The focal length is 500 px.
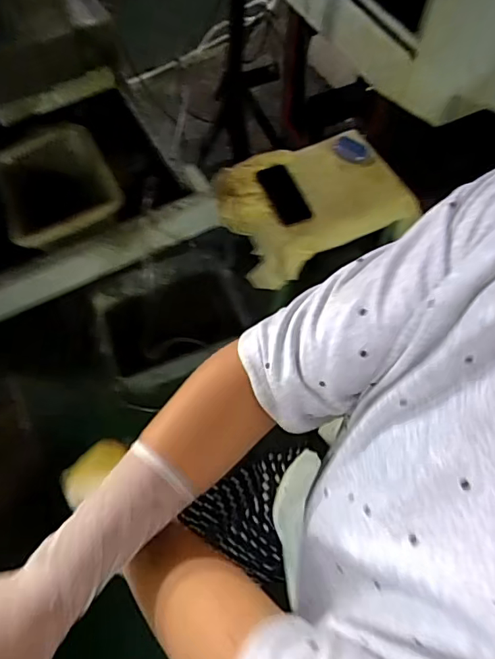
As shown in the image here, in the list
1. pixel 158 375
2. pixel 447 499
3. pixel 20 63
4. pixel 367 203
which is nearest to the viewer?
pixel 447 499

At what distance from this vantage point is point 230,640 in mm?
268

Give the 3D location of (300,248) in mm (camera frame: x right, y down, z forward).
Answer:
(118, -180, 1104)

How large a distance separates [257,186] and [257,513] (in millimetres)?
710

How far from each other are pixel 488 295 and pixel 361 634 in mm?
186

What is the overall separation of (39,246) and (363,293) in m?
0.654

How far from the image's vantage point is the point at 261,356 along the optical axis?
0.339 m

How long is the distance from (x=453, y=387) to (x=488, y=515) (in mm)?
62

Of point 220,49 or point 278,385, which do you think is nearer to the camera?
point 278,385

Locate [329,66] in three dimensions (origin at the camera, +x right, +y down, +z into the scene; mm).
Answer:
(284, -912, 1721)

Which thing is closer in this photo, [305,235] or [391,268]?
[391,268]

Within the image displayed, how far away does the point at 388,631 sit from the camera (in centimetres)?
24.2

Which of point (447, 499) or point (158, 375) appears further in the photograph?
point (158, 375)

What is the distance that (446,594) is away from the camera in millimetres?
213

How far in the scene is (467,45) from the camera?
2.725ft

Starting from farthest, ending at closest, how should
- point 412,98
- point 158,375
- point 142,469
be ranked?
point 158,375 → point 412,98 → point 142,469

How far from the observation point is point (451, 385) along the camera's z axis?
0.255 metres

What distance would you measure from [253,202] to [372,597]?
3.118ft

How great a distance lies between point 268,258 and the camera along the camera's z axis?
110.4cm

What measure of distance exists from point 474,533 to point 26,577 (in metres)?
0.252

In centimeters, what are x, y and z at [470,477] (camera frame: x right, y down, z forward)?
(10.5, 7.0, 23.4)

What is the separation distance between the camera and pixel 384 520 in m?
0.263

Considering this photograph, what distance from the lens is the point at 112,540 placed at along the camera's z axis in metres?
0.315
